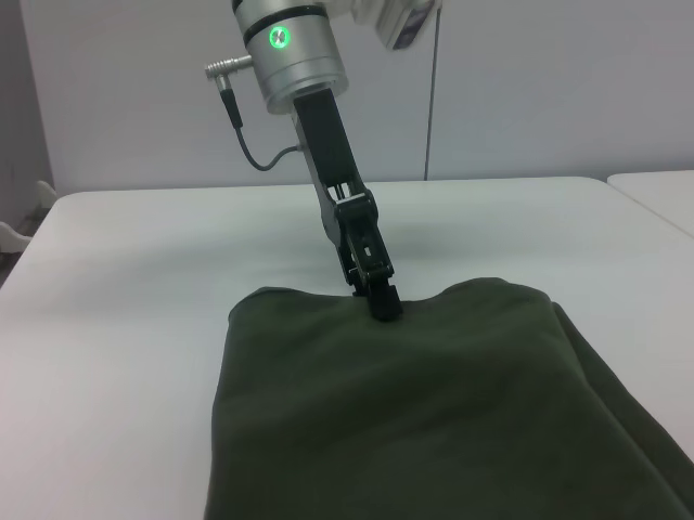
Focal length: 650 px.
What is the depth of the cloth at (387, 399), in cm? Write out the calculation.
True span ≈ 23.8 cm
Endpoints: (216, 399), (633, 399)
Apparent span = 633 - 216 = 417 px
Distance from the camera = focal length * true span / apparent span = 650 * 23.8 / 417 = 37.1 cm
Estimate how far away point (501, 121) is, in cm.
76.5
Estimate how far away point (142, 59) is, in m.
0.665
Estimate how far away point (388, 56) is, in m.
0.708
